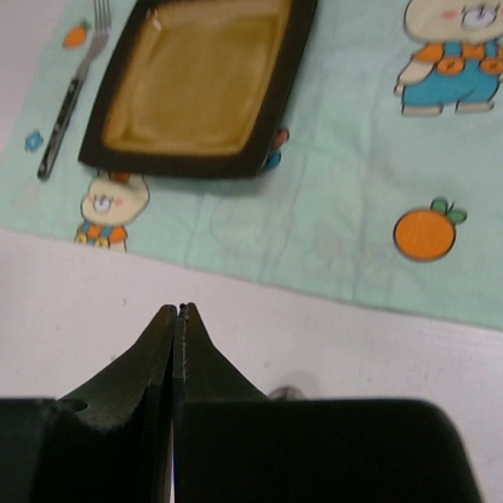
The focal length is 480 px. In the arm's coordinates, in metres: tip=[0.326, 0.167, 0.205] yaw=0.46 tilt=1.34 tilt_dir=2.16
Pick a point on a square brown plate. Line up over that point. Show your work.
Square brown plate: at (198, 81)
Spot straight below the gripper: (329, 391)
Offset right in the picture ≈ -0.077 m
Offset up in the picture ≈ 0.268 m
Picture right, in the arm's axes = (cos(yaw), sin(yaw)) = (cos(0.46), sin(0.46)) = (0.896, 0.444)
Picture up, in the arm's axes = (-sin(yaw), cos(yaw)) = (-0.444, 0.896)
Move = offset right × picture right + offset up × picture up = -0.077 × (0.896, 0.444) + 0.268 × (-0.444, 0.896) = (-0.188, 0.206) m
Target = tip + move = (0.326, 0.167) + (-0.188, 0.206) = (0.138, 0.373) m
Distance to move = √((-0.188)² + 0.206²) = 0.279 m
Already lined up (within 0.02 m)? 0.279 ≥ 0.02, so no
